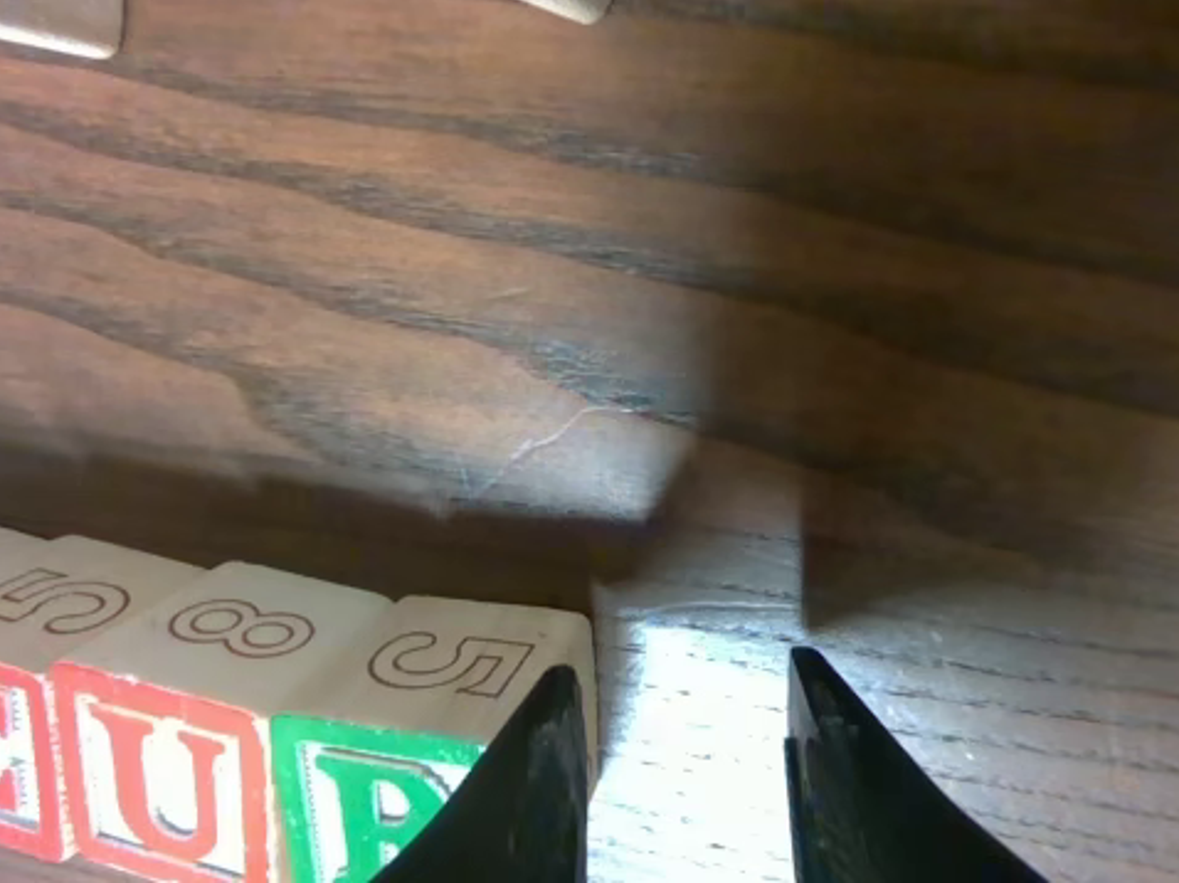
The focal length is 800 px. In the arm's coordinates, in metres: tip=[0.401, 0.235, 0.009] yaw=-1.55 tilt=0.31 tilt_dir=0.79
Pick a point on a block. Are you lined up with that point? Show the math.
Block: pixel (383, 733)
Spot straight below the gripper: (684, 663)
Error right in the image ≈ -0.029 m
Error up in the image ≈ 0.002 m
Image right, in the arm's axes = (cos(yaw), sin(yaw)) = (cos(-1.55), sin(-1.55)) = (0.021, -1.000)
Image up, in the arm's axes = (-sin(yaw), cos(yaw)) = (1.000, 0.021)
Move = error right · image right + error up · image up = -0.029 · (0.021, -1.000) + 0.002 · (1.000, 0.021) = (0.001, 0.029) m
Target = tip + move = (0.401, 0.235) + (0.001, 0.029) = (0.402, 0.264) m
Distance to move = √(0.001² + 0.029²) = 0.029 m
Lined up (within 0.02 m)? 0.029 ≥ 0.02, so no
